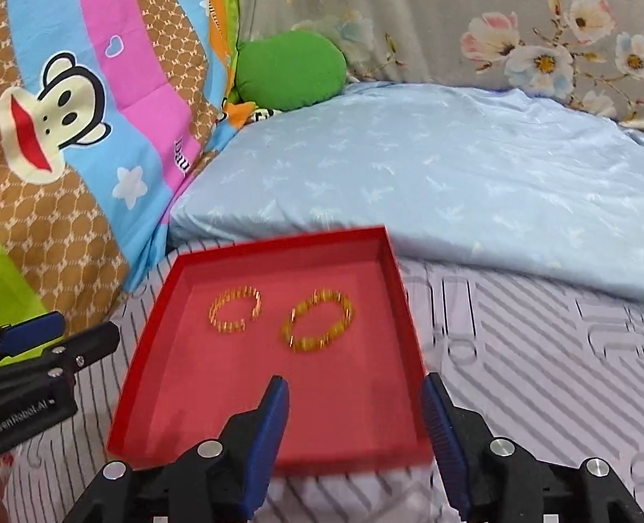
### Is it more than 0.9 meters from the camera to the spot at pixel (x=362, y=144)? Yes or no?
No

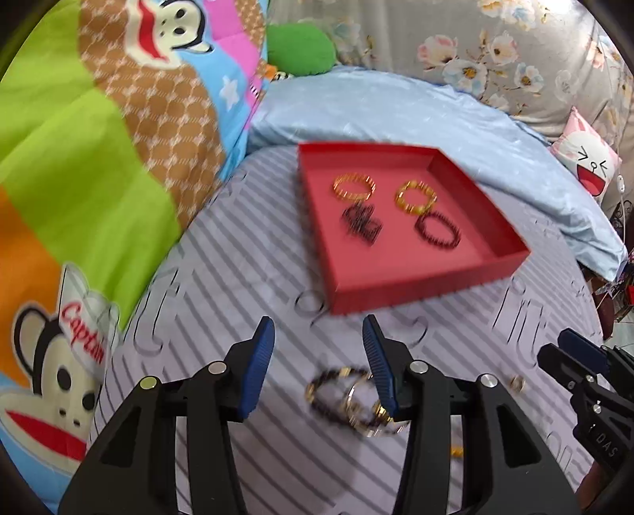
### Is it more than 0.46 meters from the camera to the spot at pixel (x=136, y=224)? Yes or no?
No

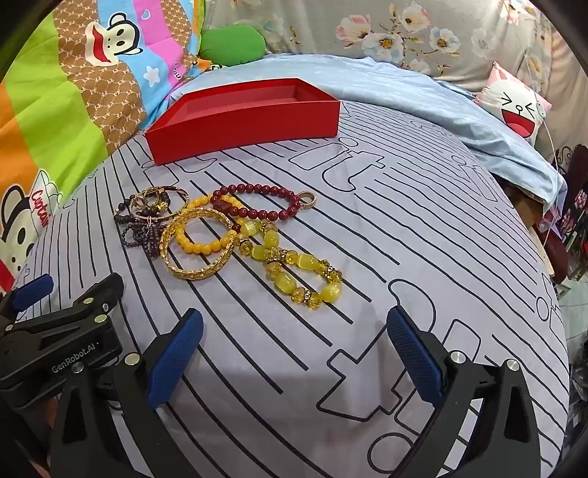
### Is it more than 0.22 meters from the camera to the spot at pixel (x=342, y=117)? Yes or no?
Yes

